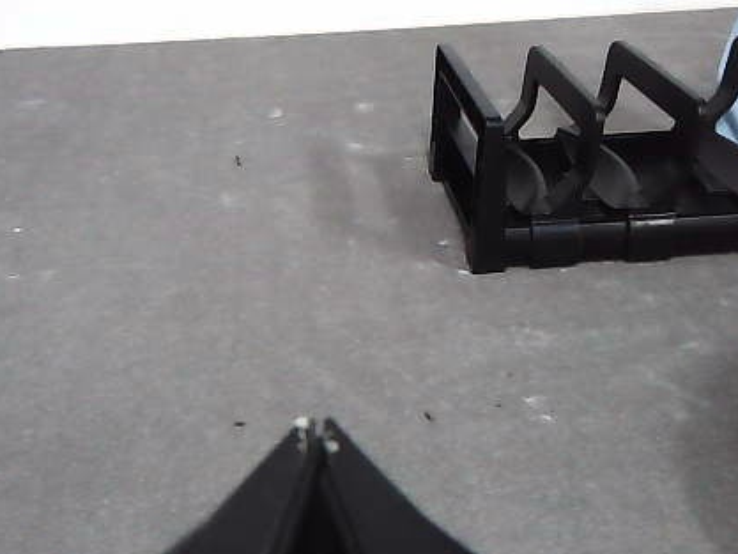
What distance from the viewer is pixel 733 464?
29.4 centimetres

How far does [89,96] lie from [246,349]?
1.166 ft

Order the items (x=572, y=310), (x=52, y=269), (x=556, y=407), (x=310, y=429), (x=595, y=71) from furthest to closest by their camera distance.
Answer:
(x=595, y=71)
(x=52, y=269)
(x=572, y=310)
(x=556, y=407)
(x=310, y=429)

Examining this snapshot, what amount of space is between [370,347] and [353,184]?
16.0 centimetres

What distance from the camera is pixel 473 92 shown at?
39.3 cm

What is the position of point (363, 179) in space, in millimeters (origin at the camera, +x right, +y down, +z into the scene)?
(-3, -59, 490)

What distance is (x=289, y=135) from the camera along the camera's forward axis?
54.6cm

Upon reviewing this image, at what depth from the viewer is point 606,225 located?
40.2cm

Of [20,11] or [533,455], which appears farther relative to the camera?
[20,11]

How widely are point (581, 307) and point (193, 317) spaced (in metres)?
0.18

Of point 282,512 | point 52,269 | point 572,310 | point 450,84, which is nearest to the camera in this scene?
point 282,512

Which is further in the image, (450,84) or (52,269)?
(450,84)

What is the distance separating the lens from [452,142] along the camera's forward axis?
18.03 inches

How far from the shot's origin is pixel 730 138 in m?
0.49

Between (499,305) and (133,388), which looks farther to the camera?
(499,305)

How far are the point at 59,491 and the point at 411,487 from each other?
0.12 metres

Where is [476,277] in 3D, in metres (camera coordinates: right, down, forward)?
(0.052, 0.000, 0.396)

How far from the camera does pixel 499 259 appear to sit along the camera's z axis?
40.0 centimetres

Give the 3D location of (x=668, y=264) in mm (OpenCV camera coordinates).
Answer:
(146, -6, 407)

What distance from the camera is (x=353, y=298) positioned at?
0.38m

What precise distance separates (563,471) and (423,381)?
0.218 feet

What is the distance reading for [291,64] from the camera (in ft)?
2.20

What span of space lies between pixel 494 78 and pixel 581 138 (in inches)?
10.45
